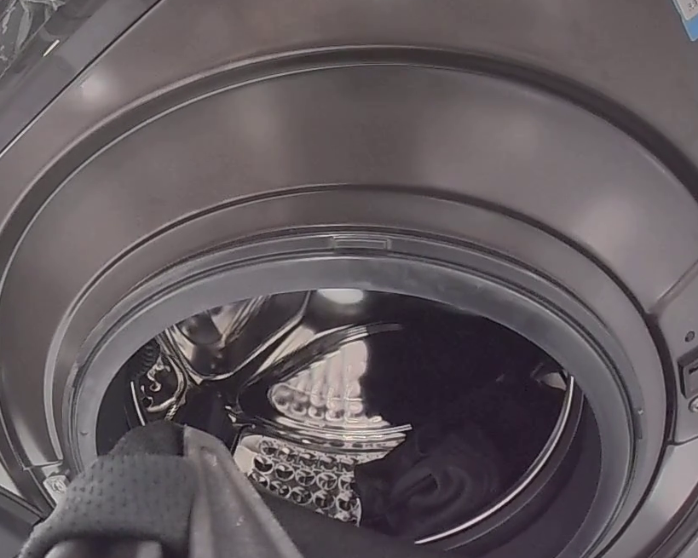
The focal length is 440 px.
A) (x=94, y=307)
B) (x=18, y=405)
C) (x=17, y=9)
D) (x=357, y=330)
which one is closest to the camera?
(x=17, y=9)

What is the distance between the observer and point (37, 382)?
8.70 inches

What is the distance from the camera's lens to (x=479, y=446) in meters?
0.396

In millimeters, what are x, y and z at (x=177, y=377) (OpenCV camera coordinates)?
(-220, 139, 569)

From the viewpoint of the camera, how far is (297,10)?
5.06 inches

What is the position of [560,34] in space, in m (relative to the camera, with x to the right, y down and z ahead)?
(0.074, -0.072, 0.134)

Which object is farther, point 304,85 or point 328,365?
point 328,365

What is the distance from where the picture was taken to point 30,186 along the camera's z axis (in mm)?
157

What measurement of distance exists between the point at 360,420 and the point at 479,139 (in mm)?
492

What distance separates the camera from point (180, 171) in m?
0.160

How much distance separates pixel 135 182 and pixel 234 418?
0.496m

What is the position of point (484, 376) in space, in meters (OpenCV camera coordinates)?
(0.154, 0.109, 0.526)

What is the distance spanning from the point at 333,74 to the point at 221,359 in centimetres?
48.5

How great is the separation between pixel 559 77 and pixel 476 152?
37mm

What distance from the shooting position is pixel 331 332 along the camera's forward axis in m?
0.524

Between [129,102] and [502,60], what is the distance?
5.17 inches

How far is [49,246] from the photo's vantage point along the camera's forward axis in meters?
0.177

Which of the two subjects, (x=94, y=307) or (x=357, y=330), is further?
(x=357, y=330)

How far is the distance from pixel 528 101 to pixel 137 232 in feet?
0.520

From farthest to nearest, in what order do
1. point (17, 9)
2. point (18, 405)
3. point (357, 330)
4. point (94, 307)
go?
point (357, 330)
point (18, 405)
point (94, 307)
point (17, 9)

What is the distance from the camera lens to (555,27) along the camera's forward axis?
13.3 cm

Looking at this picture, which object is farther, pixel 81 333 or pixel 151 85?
pixel 81 333

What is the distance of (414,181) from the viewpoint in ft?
0.535
